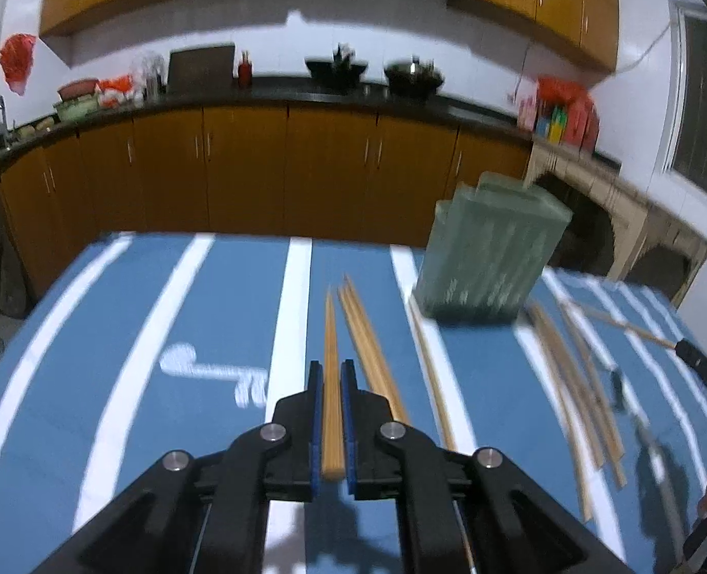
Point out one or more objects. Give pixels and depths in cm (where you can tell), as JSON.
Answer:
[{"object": "wooden chopstick", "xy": [330, 326]}, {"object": "green perforated utensil holder", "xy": [487, 262], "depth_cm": 28.1}, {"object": "blue striped tablecloth", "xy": [128, 370], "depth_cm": 21.1}]

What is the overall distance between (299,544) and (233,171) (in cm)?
143.9

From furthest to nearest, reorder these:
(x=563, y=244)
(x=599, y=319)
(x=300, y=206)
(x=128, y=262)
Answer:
(x=300, y=206) → (x=563, y=244) → (x=599, y=319) → (x=128, y=262)

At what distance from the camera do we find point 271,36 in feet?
4.374

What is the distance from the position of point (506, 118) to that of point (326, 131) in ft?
4.306

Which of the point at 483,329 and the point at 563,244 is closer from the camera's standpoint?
the point at 483,329

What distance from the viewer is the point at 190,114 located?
1096 mm

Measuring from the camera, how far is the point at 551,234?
0.867ft

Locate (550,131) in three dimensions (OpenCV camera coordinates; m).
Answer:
(1.292, -1.005, 1.557)

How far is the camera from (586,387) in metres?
0.265

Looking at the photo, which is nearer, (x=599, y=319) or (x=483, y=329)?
(x=483, y=329)

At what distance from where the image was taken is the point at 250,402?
21.7cm

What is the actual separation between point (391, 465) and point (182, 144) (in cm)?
152.3

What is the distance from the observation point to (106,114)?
0.989m

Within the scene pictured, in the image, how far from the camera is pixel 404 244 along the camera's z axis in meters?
1.632

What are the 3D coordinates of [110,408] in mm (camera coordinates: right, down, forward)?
(-189, 95, 178)

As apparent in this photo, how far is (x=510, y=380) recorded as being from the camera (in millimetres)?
269

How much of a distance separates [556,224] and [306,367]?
27.0cm
